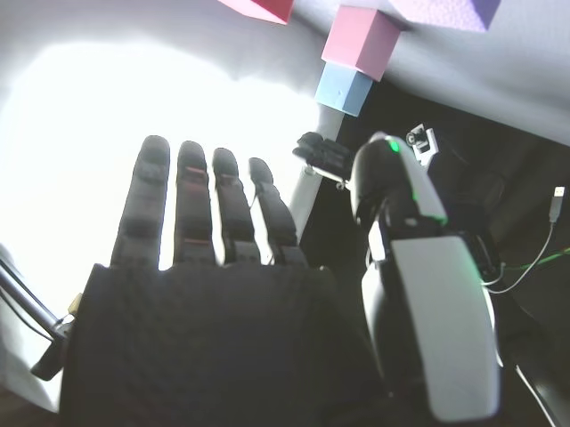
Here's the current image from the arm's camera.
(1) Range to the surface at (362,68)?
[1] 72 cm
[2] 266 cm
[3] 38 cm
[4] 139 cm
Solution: 3
